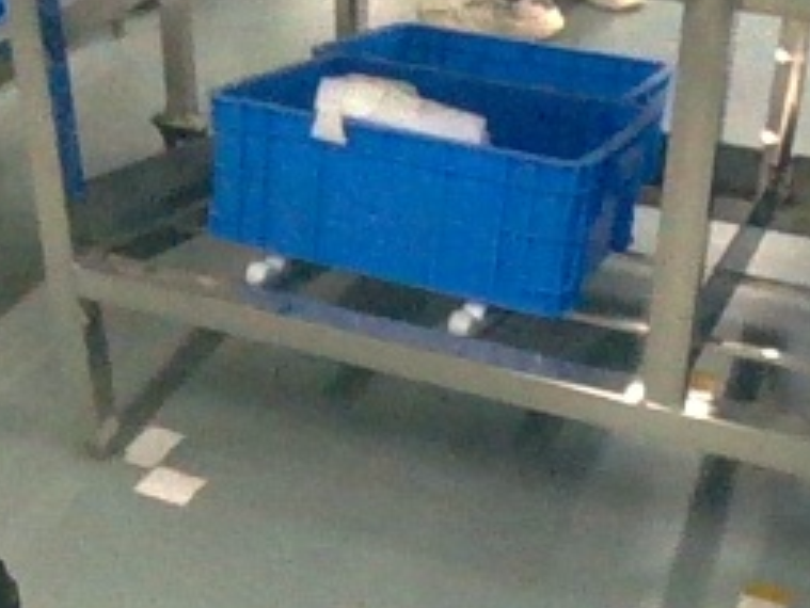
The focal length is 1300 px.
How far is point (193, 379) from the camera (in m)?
1.678
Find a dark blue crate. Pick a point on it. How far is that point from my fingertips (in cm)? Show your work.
Where the fingertips would meet: pixel (567, 578), depth ≈ 10.0 cm
Dark blue crate: pixel (501, 222), depth ≈ 129.7 cm
Ahead = object depth - fingertip depth = 129.7 - 10.0 = 119.7 cm
Right of the fingertips ≈ 3.7 cm
Down from the fingertips ≈ -8.8 cm
Straight-line distance = sqrt(ahead^2 + right^2 + down^2) = sqrt(119.7^2 + 3.7^2 + (-8.8)^2) = 120.1 cm
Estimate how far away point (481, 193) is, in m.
1.296
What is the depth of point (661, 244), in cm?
110.2
